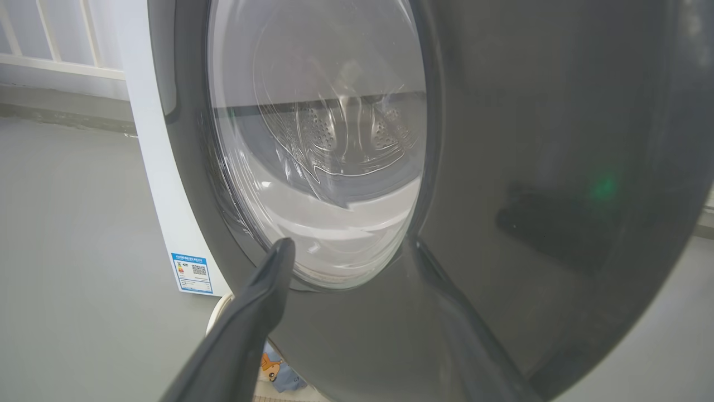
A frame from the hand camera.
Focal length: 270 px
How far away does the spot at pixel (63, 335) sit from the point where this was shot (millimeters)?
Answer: 464 millimeters
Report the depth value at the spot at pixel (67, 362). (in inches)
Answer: 17.0 inches
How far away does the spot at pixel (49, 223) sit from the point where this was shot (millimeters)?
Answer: 671 millimeters
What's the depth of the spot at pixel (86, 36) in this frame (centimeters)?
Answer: 92.9 centimeters
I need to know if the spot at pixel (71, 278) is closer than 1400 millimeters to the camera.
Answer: Yes
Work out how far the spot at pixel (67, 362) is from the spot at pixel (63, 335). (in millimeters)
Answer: 57 millimeters
